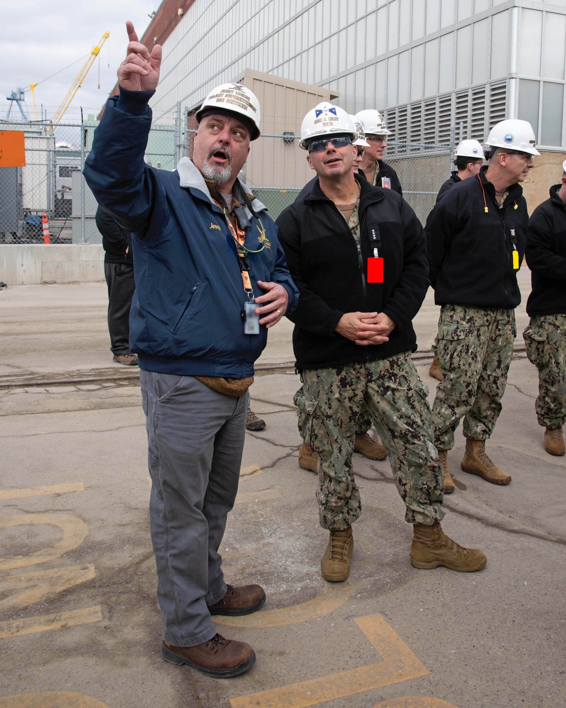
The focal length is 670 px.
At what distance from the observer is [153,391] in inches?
97.8

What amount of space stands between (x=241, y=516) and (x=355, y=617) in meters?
1.09

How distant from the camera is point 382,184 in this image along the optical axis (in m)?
5.55

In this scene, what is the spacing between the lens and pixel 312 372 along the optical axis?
334 cm

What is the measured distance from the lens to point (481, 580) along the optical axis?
316cm

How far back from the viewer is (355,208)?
10.9ft

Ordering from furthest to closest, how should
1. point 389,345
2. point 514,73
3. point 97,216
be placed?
point 514,73, point 97,216, point 389,345

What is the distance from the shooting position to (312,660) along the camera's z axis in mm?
2555

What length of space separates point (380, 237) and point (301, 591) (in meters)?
1.70

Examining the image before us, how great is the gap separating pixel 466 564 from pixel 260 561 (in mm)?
1004

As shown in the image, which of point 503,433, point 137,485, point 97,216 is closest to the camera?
point 137,485

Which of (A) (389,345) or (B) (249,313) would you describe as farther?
(A) (389,345)

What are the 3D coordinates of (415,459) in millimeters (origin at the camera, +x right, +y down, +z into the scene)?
(627, 498, 3182)

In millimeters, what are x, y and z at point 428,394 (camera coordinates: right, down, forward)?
(715, 199, 3305)

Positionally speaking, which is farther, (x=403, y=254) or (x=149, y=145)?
(x=149, y=145)

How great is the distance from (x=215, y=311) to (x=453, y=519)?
216 cm

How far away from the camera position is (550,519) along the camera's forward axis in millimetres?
3826

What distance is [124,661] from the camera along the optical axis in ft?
8.31

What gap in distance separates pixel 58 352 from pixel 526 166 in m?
5.60

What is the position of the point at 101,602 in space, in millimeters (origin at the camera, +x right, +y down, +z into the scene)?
(-789, 1078, 2906)

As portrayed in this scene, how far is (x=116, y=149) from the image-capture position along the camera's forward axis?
2.07 metres

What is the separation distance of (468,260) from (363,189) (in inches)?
49.1
